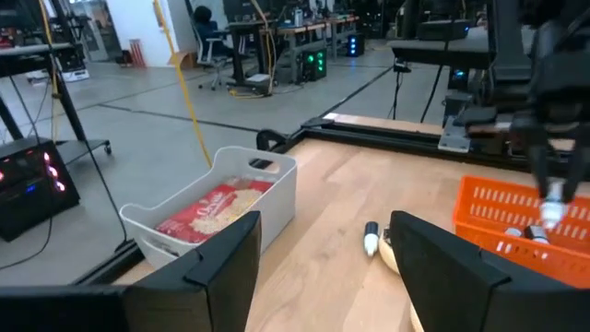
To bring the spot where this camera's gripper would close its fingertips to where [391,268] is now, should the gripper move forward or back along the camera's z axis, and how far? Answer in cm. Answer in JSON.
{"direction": "forward", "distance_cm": 22.6}

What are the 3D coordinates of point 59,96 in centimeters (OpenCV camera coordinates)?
(-195.4, -59.6, 242.5)

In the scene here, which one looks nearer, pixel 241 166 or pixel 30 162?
pixel 241 166

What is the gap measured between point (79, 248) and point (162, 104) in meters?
2.949

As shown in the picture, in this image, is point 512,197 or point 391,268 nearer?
point 391,268

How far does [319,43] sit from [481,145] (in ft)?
15.598

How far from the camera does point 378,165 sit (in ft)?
1.804

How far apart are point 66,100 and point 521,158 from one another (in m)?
3.180

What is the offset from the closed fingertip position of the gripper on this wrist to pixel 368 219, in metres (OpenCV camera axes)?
(0.088, 0.052, 0.305)

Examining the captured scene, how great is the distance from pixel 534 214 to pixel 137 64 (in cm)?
719.8

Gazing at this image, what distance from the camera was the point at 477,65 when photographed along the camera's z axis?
2.469ft

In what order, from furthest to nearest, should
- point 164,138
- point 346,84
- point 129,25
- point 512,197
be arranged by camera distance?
point 129,25 → point 346,84 → point 164,138 → point 512,197

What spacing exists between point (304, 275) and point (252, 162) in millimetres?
203

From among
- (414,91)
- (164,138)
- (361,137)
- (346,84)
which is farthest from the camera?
(346,84)

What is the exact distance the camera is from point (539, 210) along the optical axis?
1.176 feet

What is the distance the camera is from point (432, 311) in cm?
8.0

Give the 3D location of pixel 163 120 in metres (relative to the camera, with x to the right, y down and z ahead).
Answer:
(-1.606, -0.583, 3.572)

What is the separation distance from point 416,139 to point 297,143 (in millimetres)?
247

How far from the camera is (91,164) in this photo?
2623 mm

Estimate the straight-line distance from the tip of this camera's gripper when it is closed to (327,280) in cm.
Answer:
24.4

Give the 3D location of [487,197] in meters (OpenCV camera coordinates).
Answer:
(0.246, 0.037, 0.384)

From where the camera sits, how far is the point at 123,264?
358mm

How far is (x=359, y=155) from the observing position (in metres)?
0.589

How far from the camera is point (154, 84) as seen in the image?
5222 mm

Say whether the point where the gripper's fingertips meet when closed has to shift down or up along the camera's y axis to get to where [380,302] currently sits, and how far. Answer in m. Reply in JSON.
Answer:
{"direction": "down", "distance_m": 0.116}

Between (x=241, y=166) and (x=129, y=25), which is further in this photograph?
(x=129, y=25)

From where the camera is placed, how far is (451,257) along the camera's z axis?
0.233 feet
